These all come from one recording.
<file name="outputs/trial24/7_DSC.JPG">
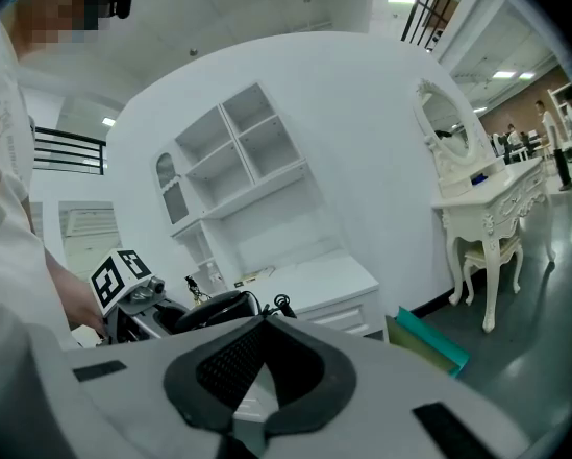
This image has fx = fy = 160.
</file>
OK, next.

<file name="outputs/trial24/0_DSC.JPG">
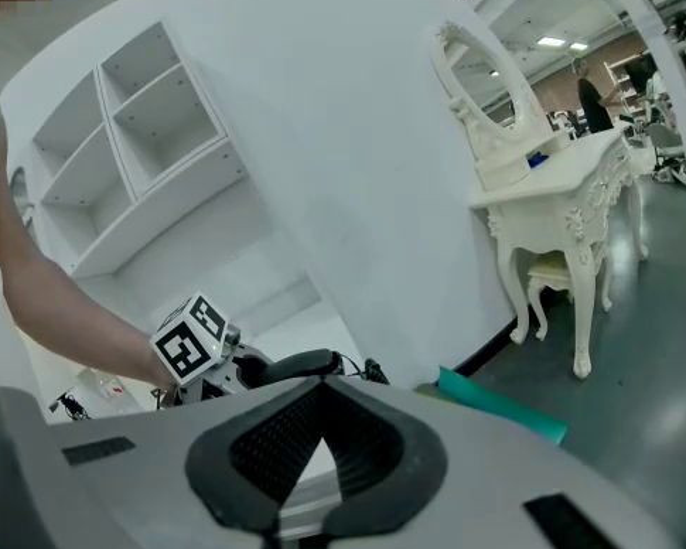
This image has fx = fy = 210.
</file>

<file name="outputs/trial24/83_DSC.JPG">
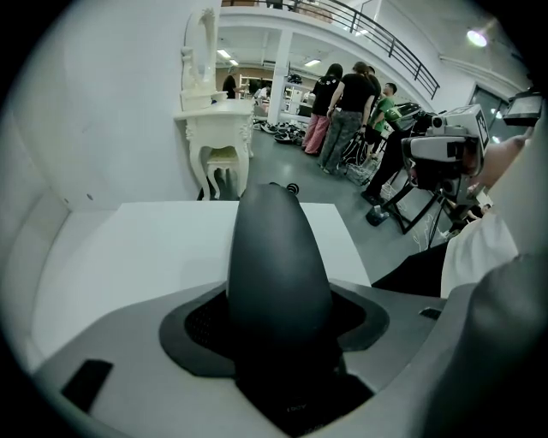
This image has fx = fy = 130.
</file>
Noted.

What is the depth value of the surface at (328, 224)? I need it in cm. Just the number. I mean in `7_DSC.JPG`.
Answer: 93
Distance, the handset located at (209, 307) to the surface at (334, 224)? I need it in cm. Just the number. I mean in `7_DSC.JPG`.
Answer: 80
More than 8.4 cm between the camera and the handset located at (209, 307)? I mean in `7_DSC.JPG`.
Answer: yes
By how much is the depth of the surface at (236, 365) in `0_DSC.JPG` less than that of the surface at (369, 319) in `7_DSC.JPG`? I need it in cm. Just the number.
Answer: 15
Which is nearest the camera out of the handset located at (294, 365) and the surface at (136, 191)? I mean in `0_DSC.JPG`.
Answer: handset located at (294, 365)
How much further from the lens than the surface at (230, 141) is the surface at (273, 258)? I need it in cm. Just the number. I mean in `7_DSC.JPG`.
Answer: 23
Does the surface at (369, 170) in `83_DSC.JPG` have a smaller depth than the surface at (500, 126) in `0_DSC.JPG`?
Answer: no
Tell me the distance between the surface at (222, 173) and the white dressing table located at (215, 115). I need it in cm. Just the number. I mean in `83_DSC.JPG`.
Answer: 70
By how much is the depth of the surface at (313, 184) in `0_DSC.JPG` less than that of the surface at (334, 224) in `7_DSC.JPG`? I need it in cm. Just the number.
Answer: 22
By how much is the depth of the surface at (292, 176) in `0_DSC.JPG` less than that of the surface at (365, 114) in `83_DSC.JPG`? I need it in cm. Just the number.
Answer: 39
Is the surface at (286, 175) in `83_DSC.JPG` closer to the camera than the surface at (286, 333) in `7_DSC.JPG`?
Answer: no
